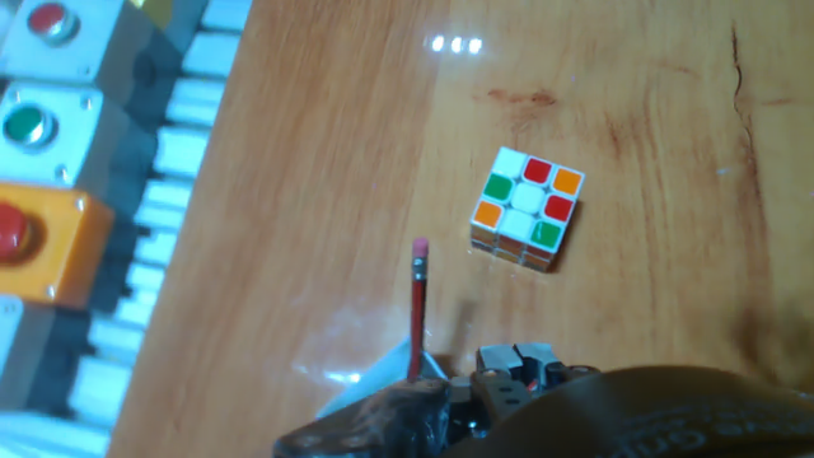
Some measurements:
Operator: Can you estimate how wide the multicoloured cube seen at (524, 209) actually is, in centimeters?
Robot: roughly 5cm
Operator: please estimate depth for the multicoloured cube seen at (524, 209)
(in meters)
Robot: 0.35m.
